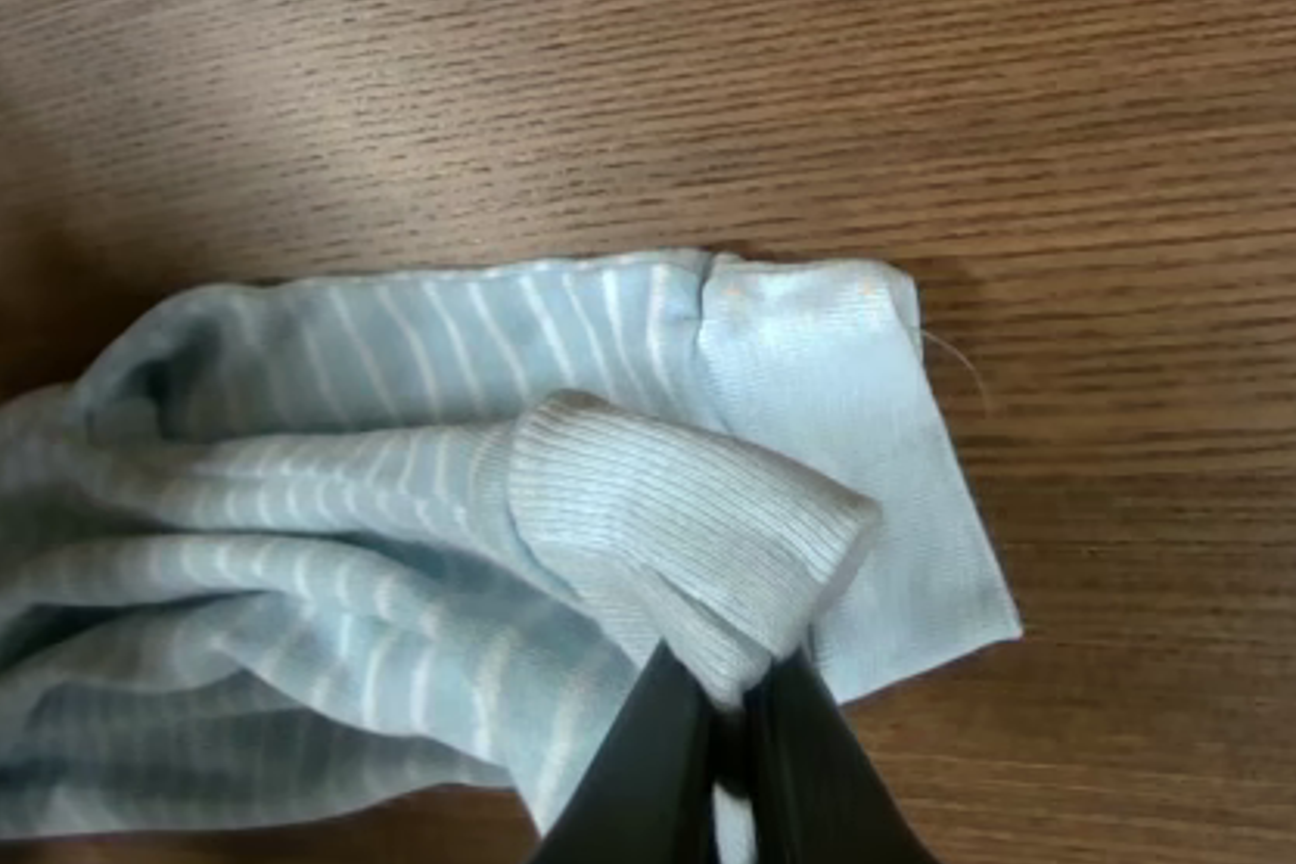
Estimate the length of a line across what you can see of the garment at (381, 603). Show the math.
Physical span ~ 9.9 cm
Opposite edges: (357, 282), (396, 793)
Span in the image = sqrt((396 - 357)**2 + (793 - 282)**2) = 512 px
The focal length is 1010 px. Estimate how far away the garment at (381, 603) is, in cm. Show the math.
Distance = focal length * physical span / span in the image = 1010 * 9.9 / 512 = 19.5 cm
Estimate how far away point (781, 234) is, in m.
0.17
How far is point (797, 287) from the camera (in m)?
0.16
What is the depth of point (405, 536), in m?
0.18
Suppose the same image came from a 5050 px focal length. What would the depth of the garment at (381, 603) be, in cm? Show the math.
Distance = focal length * physical span / span in the image = 5050 * 9.9 / 512 = 97.6 cm
